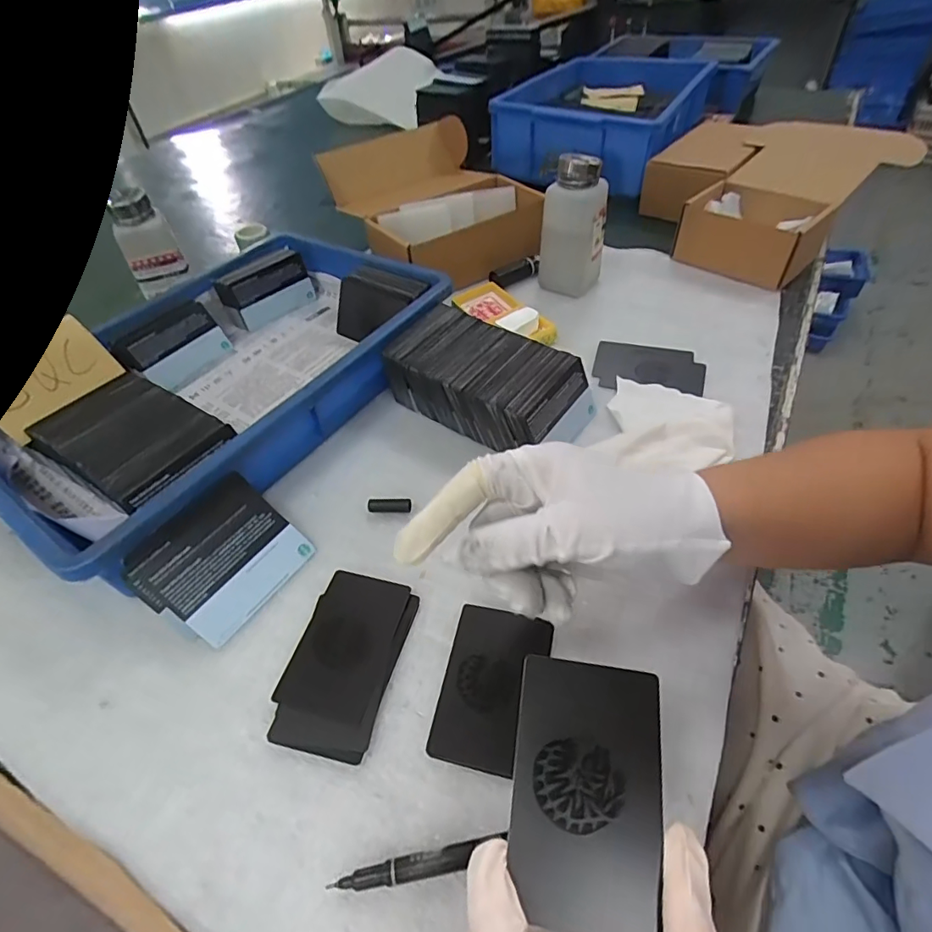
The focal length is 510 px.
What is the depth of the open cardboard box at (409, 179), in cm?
59.8
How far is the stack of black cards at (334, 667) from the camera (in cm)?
29.9
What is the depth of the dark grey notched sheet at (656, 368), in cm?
46.4
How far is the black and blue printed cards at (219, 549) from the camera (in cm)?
32.9
